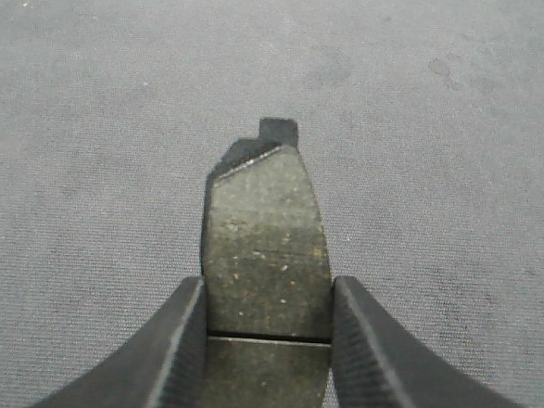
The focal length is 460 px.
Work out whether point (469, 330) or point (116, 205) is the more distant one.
Point (116, 205).

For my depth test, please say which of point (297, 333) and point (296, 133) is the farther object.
Point (296, 133).

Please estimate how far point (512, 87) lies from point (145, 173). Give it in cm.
34.0 centimetres.

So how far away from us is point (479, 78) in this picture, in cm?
43.2 centimetres.

